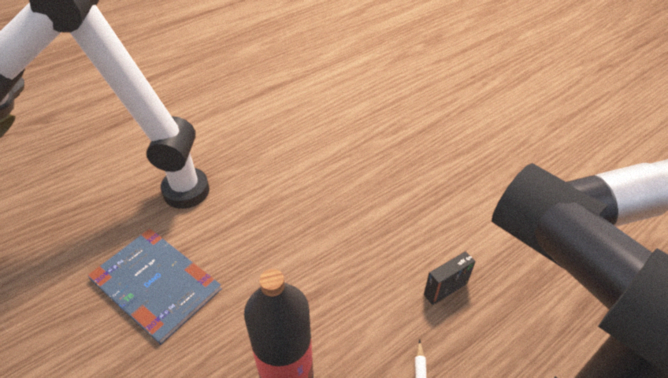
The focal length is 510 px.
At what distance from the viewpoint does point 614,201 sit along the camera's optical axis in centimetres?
63.2

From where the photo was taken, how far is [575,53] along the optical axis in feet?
5.011

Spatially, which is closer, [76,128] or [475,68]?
[76,128]

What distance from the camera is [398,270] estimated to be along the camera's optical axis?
1009 millimetres

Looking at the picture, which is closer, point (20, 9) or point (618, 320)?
point (618, 320)

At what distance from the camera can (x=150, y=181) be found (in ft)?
3.834

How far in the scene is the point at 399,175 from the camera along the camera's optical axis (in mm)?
1185

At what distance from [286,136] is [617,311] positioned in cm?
92.2

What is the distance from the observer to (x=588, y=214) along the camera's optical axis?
23.24 inches

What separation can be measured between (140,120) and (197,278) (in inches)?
12.47

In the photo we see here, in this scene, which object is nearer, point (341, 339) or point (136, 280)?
point (341, 339)

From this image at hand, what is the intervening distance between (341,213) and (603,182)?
56.7 centimetres

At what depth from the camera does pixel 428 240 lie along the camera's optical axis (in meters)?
1.058

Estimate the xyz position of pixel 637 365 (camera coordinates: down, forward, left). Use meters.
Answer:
(0.171, 0.494, -0.293)

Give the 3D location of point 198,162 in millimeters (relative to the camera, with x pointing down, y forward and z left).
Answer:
(-62, 1211, 320)

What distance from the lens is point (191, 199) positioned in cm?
109.5

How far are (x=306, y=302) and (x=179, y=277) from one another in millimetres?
385
